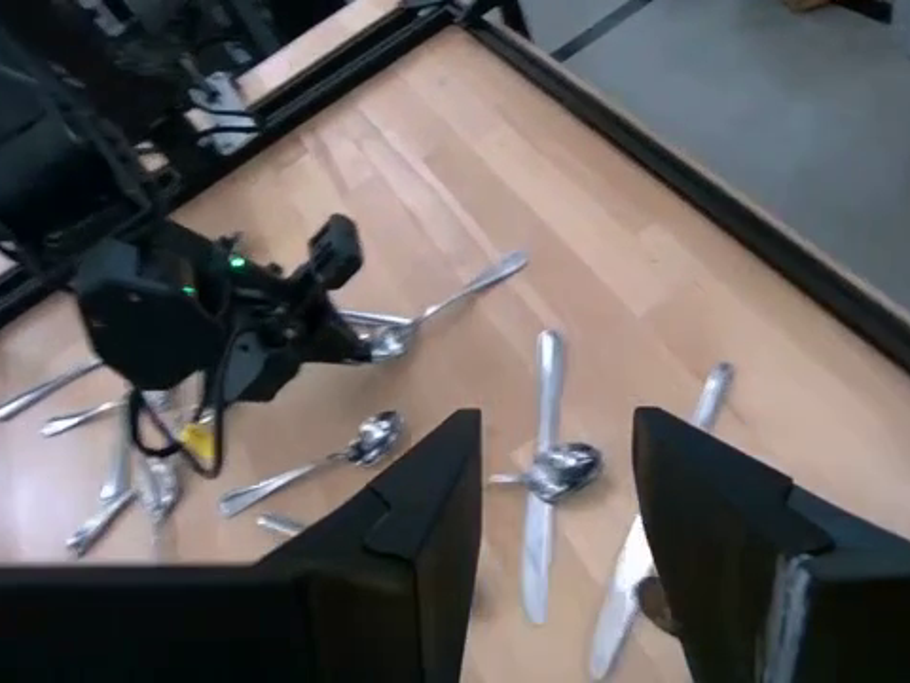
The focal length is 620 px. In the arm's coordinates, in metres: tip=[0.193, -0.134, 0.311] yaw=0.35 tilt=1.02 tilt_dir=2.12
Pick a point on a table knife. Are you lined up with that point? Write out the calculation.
Table knife: at (630, 568)
Where the gripper would land if lowered vertically: (683, 678)
Error right in the picture ≈ -0.023 m
Error up in the picture ≈ 0.063 m
Picture right, in the arm's axes = (cos(yaw), sin(yaw)) = (cos(0.35), sin(0.35)) = (0.939, 0.343)
Picture up, in the arm's axes = (-sin(yaw), cos(yaw)) = (-0.343, 0.939)
Move = error right * picture right + error up * picture up = -0.023 * (0.939, 0.343) + 0.063 * (-0.343, 0.939) = (-0.043, 0.051) m
New position = tip + move = (0.193, -0.134) + (-0.043, 0.051) = (0.150, -0.083) m
Distance to move = sqrt((-0.043)^2 + 0.051^2) = 0.067 m
Lined up (within 0.02 m)? 0.067 >= 0.02, so no
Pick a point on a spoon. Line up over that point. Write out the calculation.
Spoon: at (364, 452)
Where the gripper would land if lowered vertically: (683, 678)
Error right in the picture ≈ -0.215 m
Error up in the picture ≈ 0.160 m
Picture right, in the arm's axes = (cos(yaw), sin(yaw)) = (cos(0.35), sin(0.35)) = (0.939, 0.343)
Picture up, in the arm's axes = (-sin(yaw), cos(yaw)) = (-0.343, 0.939)
Move = error right * picture right + error up * picture up = -0.215 * (0.939, 0.343) + 0.160 * (-0.343, 0.939) = (-0.257, 0.076) m
New position = tip + move = (0.193, -0.134) + (-0.257, 0.076) = (-0.064, -0.058) m
Distance to move = sqrt((-0.257)^2 + 0.076^2) = 0.268 m
Lined up before the move (within 0.02 m)? 0.268 >= 0.02, so no
